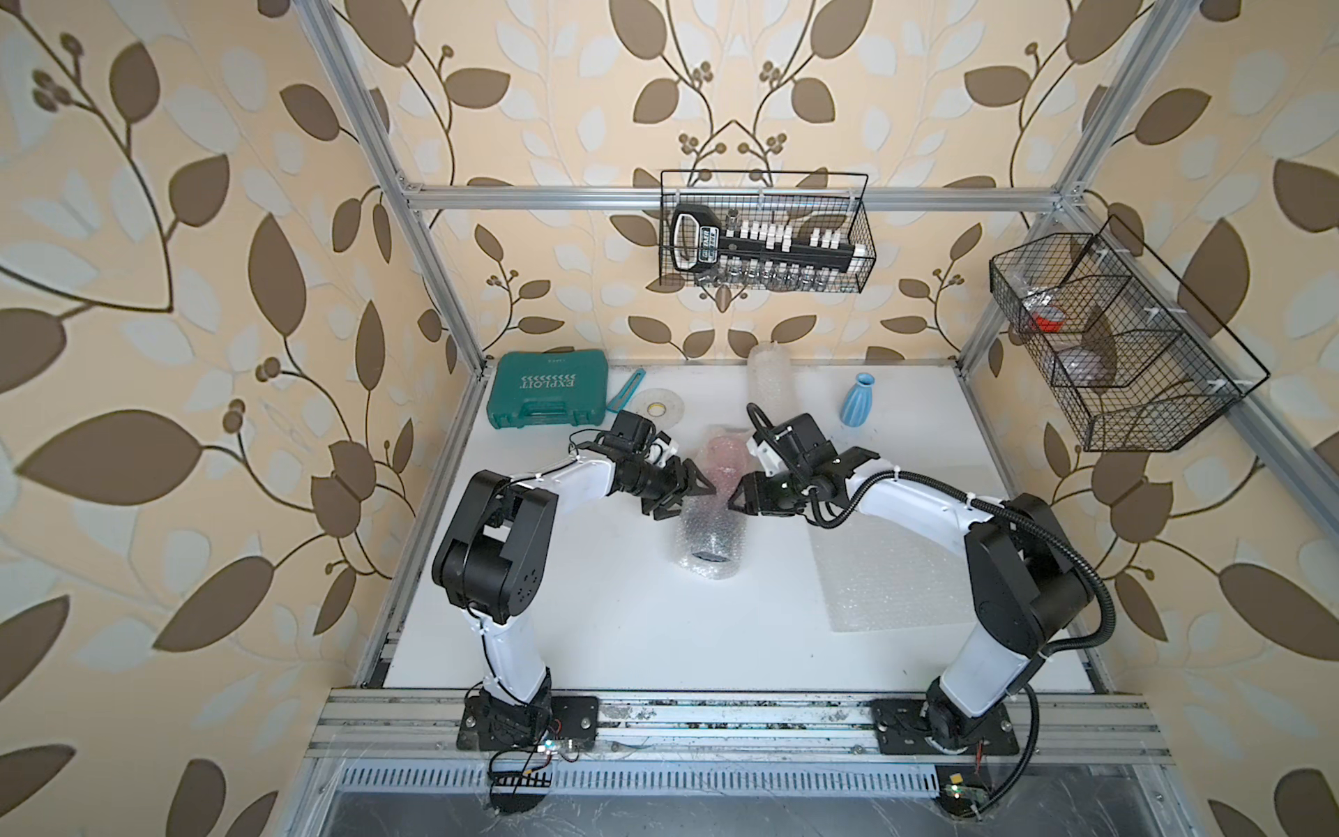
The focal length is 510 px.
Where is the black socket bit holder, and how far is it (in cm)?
(700, 239), 85.8 cm
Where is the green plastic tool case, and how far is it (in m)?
(570, 385), 1.119 m
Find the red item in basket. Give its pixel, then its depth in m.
(1049, 327), 0.829 m
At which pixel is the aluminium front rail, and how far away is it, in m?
(344, 723), 0.771 m
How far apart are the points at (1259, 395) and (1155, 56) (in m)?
0.515
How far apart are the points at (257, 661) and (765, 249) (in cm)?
91.2
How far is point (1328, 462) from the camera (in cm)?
55.2
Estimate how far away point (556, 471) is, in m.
0.613
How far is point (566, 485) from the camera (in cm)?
59.3
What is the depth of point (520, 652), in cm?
59.9
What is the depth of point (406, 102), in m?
0.831
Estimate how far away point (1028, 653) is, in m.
0.478
